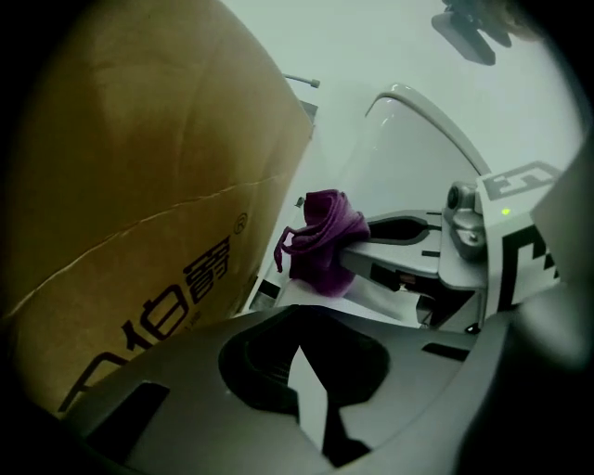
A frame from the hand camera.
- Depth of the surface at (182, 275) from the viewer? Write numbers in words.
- Eleven centimetres.
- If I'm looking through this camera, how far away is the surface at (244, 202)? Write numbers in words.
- Eighteen centimetres.
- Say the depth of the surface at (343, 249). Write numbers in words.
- Twelve centimetres.
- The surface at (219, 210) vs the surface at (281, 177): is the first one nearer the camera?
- Yes.
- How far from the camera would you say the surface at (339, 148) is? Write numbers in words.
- Thirty-one centimetres.
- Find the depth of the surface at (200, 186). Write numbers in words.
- Ten centimetres.
